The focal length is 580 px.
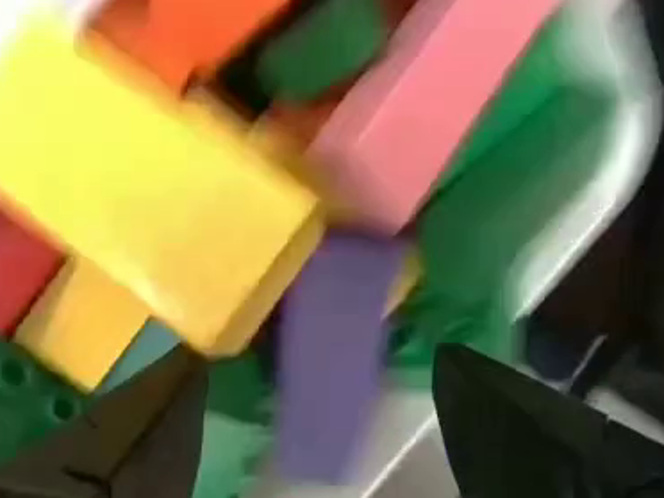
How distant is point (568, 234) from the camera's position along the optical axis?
0.544 feet

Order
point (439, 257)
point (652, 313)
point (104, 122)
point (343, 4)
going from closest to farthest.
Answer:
point (104, 122), point (343, 4), point (439, 257), point (652, 313)

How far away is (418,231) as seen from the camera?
0.477ft

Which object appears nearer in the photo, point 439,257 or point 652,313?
point 439,257

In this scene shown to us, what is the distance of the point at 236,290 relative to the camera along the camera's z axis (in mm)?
90

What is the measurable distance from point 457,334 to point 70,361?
9.3 centimetres

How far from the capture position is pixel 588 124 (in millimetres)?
156

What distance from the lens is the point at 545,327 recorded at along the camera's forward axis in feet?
2.854

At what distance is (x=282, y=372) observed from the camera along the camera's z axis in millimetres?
139

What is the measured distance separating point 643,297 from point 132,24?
819mm

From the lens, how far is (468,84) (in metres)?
0.123

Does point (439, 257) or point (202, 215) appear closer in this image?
point (202, 215)

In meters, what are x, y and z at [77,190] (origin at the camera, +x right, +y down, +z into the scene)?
(-0.041, -0.010, 0.089)

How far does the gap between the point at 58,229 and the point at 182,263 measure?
21mm

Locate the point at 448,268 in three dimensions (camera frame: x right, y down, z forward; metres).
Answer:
(0.028, 0.005, 0.148)

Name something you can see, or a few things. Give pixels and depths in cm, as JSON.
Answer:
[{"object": "long yellow brick", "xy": [127, 175], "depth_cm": 9.0}]

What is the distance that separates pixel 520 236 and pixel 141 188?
10.0cm

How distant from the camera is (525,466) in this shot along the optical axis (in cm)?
7.6
